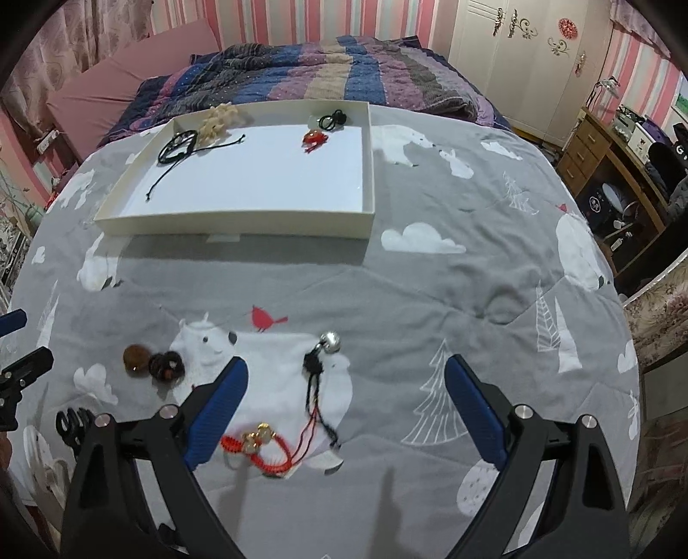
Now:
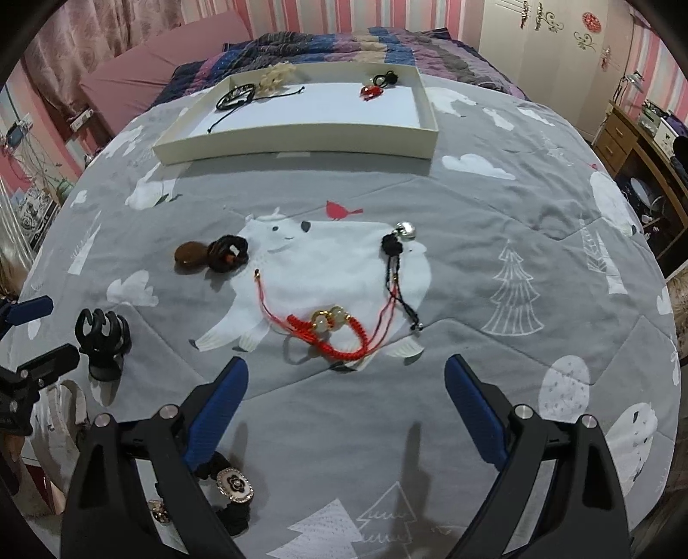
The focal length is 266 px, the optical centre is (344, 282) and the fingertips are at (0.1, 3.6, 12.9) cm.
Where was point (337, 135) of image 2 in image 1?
[265, 221]
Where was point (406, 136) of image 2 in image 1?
[338, 220]
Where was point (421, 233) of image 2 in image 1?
[347, 343]
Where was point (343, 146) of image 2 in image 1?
[272, 231]
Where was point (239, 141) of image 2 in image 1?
[172, 224]
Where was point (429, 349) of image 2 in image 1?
[348, 461]
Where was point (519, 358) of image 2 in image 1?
[439, 462]
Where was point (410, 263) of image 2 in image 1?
[331, 381]
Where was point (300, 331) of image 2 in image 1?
[233, 448]
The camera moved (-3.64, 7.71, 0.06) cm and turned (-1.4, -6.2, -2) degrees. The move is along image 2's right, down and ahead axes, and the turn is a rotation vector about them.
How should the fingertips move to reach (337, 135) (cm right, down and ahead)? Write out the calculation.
In image 1: (265, 221)
Lens distortion: too large to triangulate
Depth by eye ≈ 21.9 cm
Right of the camera ≈ -0.6 cm
Down from the camera ≈ -13.6 cm
Offset = (right, down, depth) - fingertips = (-0.6, -13.6, 21.9) - (0.1, 3.6, 12.9) = (-0.7, -17.2, 9.0) cm
Between the fingers? no
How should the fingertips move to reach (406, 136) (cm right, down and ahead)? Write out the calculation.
In image 1: (338, 220)
Lens distortion: too large to triangulate
Depth by eye ≈ 20.9 cm
Right of the camera ≈ 5.7 cm
Down from the camera ≈ -13.3 cm
Offset = (right, down, depth) - fingertips = (5.7, -13.3, 20.9) - (0.1, 3.6, 12.9) = (5.6, -16.9, 8.0) cm
Between the fingers? no
